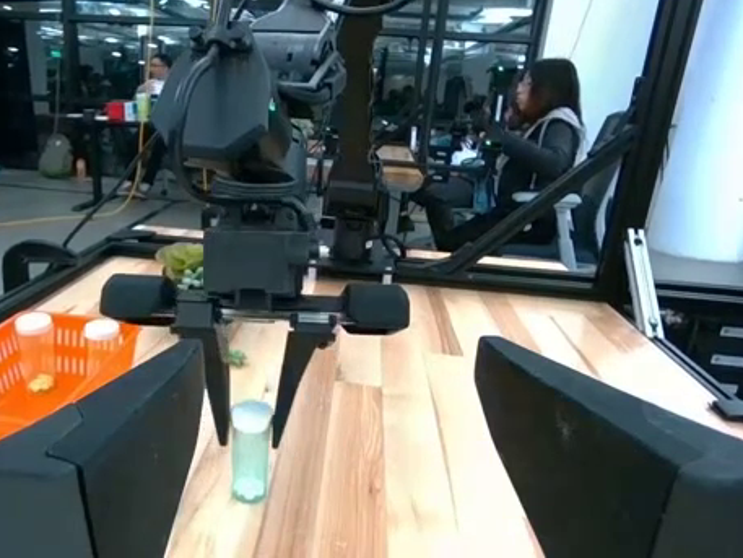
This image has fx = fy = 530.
would 10 cm of forward travel leave the gripper short of the pale pill bottle located at <36, 335>
Yes or no?
=> yes
would 50 cm of forward travel leave the gripper short of the white cap located at <96, 332>
Yes or no?
=> no
Say whether the arm needs to shift left or right to align with the white cap located at <96, 332>.
=> left
What's the lateral misalignment of the pale pill bottle located at <36, 335> relative to the jaws?
=> 22.1 cm to the left
